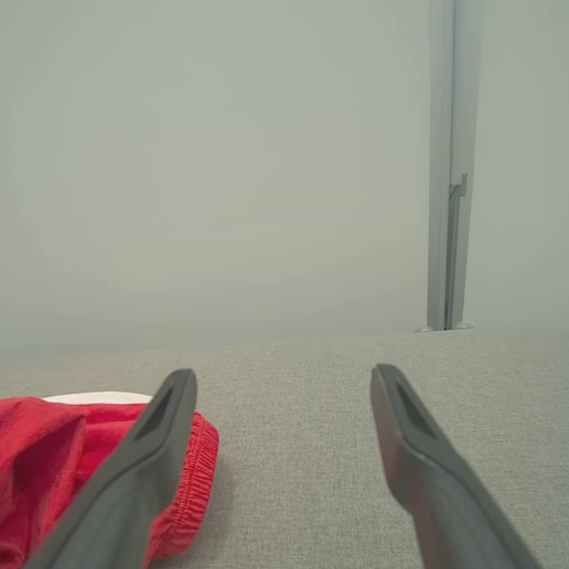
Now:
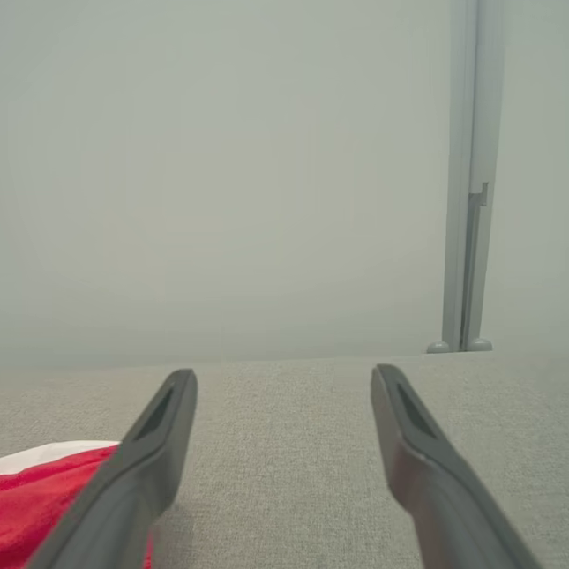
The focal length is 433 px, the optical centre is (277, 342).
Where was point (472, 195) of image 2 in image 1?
[452, 186]
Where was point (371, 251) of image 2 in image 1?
[359, 239]
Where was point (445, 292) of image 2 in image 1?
[428, 277]
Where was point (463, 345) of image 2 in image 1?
[447, 325]
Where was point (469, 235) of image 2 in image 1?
[450, 223]
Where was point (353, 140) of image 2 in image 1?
[339, 134]
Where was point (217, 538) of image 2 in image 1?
[225, 481]
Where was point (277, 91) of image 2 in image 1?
[266, 88]
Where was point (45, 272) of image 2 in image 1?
[45, 265]
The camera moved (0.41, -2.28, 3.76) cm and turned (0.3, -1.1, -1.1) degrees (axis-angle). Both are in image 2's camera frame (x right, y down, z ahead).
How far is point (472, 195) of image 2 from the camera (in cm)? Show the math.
Same point in image 1: (452, 186)
Lens distortion: small
Corrected for the turn = (452, 186) rotated by (-0.3, 1.1, 1.1) degrees = (464, 191)
Shift in x = 464 − 472 = -8 px, too small to triangulate
Depth by eye ≈ 67.9 cm
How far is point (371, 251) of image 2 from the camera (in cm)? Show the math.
Same point in image 1: (359, 239)
Lens distortion: small
Corrected for the turn = (359, 239) rotated by (-0.3, 1.1, 1.1) degrees = (369, 243)
Shift in y = 243 − 251 = -8 px, too small to triangulate
Depth by eye ≈ 72.6 cm
